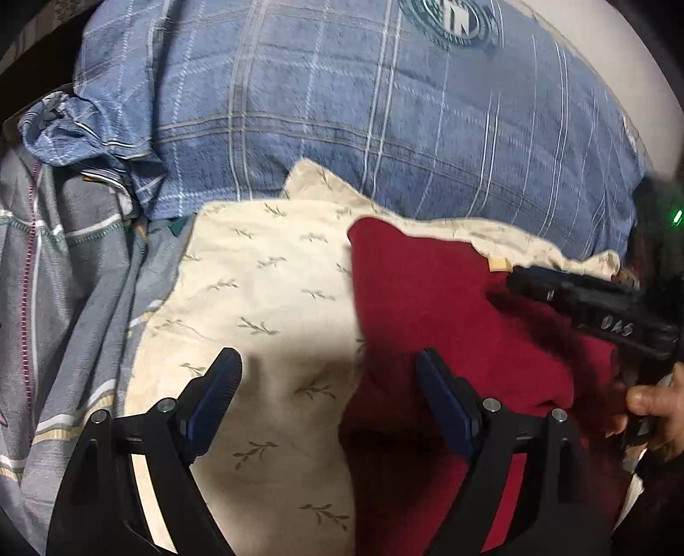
Which one is more in the foreground, the spot at pixel (212,386) or the spot at pixel (127,213)?
The spot at pixel (212,386)
i need the depth for the spot at pixel (367,168)
[cm]
26.1 cm
Please report how much more distance separates the camera from the spot at pixel (230,156) than from the spot at pixel (304,465). [cm]
13.3 cm
distance from the spot at pixel (481,289) to the spot at pixel (257,250)? [cm]
19.6 cm
